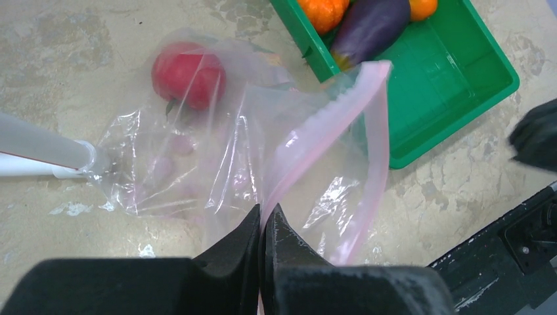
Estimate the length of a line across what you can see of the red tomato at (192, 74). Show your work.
Physical size ≈ 7.5 cm
Edges: (154, 63), (224, 85)
Size in pixels = √((224 − 154)² + (85 − 63)²) = 73 px
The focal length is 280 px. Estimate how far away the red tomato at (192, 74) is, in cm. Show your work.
Distance from the camera = focal length × physical size ÷ size in pixels = 280 × 7.5 ÷ 73 = 28.8 cm
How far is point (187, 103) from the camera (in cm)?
31.0
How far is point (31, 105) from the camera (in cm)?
31.3
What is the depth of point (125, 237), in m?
0.310
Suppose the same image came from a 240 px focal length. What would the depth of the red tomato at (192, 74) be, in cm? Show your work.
Distance from the camera = focal length × physical size ÷ size in pixels = 240 × 7.5 ÷ 73 = 24.7 cm
